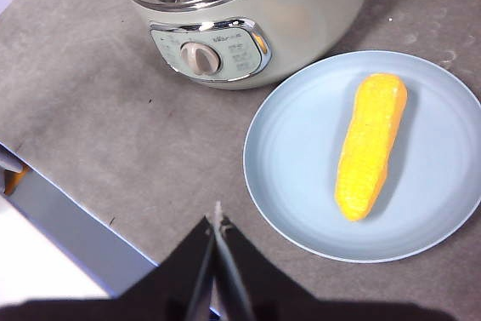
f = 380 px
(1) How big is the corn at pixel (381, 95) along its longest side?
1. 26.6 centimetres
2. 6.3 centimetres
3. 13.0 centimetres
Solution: 3. 13.0 centimetres
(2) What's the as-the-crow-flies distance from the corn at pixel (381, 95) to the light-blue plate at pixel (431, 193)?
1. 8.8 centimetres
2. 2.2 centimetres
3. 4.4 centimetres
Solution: 1. 8.8 centimetres
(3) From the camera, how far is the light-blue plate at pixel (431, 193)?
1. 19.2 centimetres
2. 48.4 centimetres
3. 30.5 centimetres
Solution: 3. 30.5 centimetres
